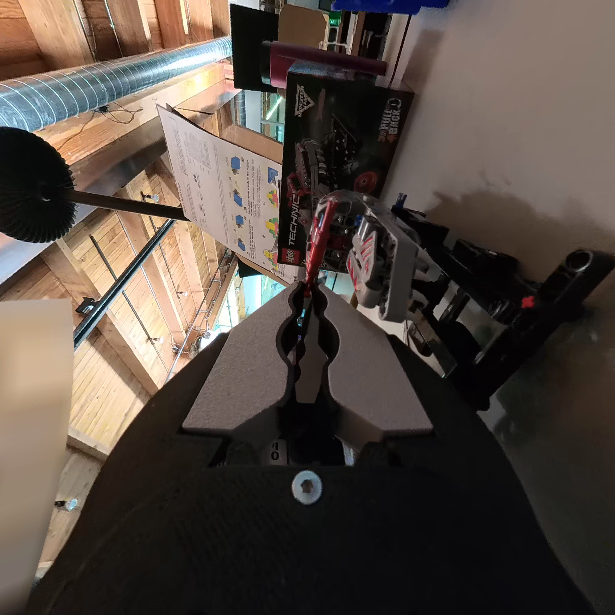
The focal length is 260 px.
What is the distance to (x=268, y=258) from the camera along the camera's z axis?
67.0cm

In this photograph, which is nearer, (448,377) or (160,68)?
(448,377)

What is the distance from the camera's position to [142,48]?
326.3cm

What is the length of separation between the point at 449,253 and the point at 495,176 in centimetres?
5.9

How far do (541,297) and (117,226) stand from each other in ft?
15.321

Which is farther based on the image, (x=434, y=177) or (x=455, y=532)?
(x=434, y=177)

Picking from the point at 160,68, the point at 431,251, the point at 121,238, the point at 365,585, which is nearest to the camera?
the point at 365,585

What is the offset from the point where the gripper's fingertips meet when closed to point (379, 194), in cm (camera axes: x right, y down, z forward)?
(10.1, -14.5, 21.1)

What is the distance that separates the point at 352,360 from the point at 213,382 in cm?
4.3

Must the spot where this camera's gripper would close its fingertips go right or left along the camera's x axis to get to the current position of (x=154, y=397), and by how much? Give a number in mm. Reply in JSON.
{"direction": "left", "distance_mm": 42}

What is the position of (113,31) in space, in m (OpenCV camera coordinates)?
(-2.356, -3.357, 3.135)

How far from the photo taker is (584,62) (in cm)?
9.8

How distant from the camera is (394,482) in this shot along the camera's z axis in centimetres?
5.0

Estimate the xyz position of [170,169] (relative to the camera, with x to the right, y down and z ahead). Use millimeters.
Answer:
(-2346, -2373, 4431)

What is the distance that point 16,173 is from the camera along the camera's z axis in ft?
3.028

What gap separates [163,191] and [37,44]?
2302 millimetres

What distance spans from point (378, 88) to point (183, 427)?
14.20 inches

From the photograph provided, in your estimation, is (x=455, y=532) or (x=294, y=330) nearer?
(x=455, y=532)

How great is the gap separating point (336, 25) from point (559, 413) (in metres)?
4.285

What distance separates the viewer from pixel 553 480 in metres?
0.089

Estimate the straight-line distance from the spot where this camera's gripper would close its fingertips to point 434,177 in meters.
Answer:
0.147

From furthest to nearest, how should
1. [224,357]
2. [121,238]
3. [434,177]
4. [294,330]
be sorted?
[121,238] > [434,177] > [294,330] > [224,357]

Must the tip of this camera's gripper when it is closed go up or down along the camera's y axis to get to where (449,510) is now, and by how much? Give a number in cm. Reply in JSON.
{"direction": "down", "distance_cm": 5.1}

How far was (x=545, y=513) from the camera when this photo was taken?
90 mm

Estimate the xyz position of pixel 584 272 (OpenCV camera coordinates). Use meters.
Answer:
(0.079, -0.010, 0.073)

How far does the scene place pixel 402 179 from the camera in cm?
28.2

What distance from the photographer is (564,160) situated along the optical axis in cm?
10.1
